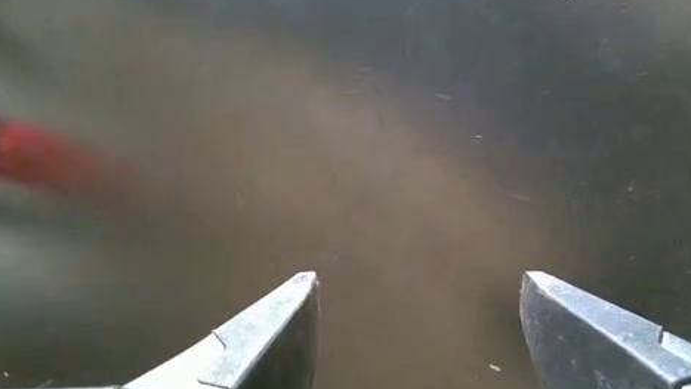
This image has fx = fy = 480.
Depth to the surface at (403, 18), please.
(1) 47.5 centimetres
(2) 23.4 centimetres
(2) 23.4 centimetres
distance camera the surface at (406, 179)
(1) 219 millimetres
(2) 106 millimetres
(1) 219 millimetres
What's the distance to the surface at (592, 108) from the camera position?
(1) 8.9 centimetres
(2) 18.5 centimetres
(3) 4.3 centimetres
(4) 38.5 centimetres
(2) 18.5 centimetres
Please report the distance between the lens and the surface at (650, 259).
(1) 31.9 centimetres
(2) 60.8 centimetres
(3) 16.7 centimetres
(3) 16.7 centimetres
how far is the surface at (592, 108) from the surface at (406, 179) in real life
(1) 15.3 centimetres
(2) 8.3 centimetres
(2) 8.3 centimetres
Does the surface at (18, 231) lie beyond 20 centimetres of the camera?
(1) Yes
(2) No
(1) Yes
